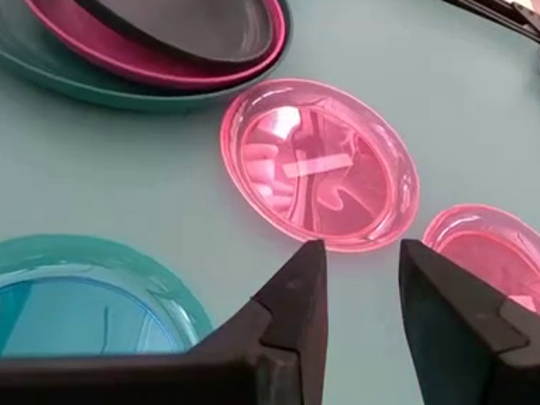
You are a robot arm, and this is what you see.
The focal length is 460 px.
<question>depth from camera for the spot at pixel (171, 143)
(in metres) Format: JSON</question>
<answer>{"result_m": 0.328}</answer>
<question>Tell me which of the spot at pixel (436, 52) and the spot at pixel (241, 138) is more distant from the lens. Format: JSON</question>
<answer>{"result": "spot at pixel (436, 52)"}</answer>
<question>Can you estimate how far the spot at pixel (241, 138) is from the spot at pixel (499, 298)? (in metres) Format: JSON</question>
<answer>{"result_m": 0.289}</answer>
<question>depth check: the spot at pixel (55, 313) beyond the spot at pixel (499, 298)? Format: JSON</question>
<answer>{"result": true}</answer>
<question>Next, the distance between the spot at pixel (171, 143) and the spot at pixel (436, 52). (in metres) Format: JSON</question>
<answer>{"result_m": 0.341}</answer>
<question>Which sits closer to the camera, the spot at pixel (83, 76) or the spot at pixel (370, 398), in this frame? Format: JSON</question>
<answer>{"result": "spot at pixel (370, 398)"}</answer>
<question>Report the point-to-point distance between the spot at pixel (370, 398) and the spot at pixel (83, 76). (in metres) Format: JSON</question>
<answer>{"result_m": 0.278}</answer>
